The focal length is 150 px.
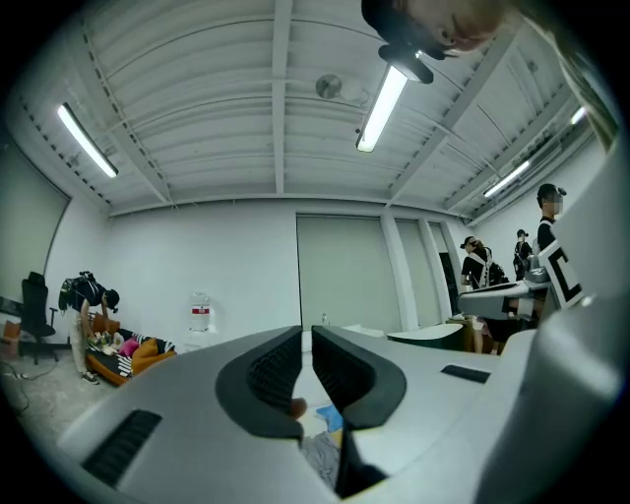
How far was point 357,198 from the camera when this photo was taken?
2.18m

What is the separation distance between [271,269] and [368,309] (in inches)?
56.79

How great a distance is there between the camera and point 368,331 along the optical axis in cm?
144.0

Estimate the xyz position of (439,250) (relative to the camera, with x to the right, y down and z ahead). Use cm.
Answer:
(281.0, -5.5, 268.7)

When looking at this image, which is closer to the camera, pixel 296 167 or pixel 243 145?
pixel 243 145

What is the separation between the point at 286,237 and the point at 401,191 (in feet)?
6.29

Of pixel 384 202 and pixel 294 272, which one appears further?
pixel 384 202

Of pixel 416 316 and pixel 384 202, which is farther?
pixel 384 202

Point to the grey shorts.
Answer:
(322, 458)

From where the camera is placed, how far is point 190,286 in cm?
149.0

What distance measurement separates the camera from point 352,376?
0.07 metres

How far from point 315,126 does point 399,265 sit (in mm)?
2177

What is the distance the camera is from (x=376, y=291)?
206.1 cm

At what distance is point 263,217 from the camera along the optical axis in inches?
77.79

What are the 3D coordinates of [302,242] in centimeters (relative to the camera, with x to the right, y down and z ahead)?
(-13.3, -14.7, 209.5)

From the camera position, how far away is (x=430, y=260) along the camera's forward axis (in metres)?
2.44

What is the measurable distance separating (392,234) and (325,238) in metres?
1.15

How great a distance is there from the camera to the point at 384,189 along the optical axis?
88.60 inches
